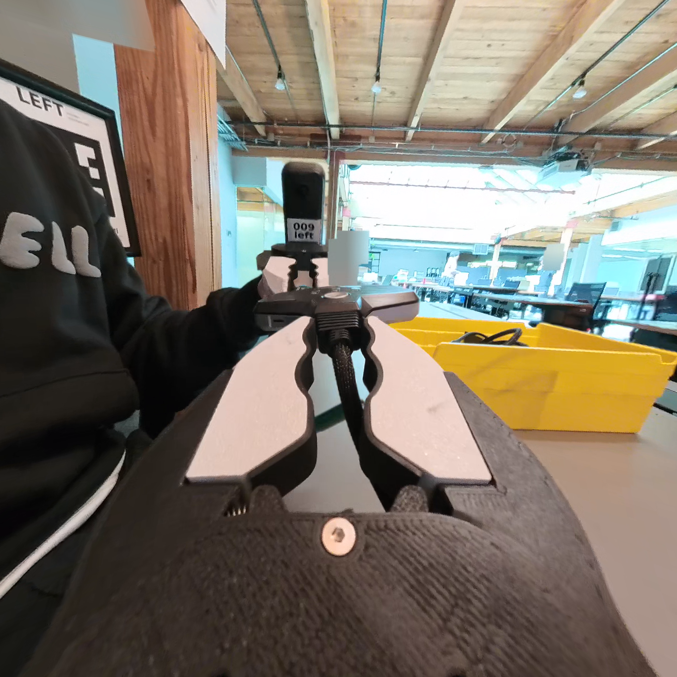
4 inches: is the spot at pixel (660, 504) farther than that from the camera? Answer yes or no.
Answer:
yes
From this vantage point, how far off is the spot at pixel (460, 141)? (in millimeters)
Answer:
4909 millimeters
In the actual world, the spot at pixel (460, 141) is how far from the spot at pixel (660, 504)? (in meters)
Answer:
6.150 meters
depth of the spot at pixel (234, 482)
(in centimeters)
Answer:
6.2 centimeters
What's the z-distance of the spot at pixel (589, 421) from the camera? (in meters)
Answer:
0.333 meters
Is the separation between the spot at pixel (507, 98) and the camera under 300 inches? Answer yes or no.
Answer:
yes
